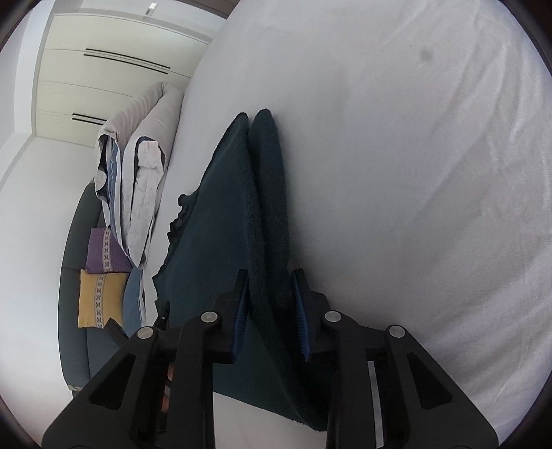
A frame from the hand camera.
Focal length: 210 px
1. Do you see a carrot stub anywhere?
no
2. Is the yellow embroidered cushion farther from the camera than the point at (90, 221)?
no
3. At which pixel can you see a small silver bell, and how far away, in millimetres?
no small silver bell in view
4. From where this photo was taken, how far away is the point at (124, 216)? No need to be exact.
approx. 694 mm
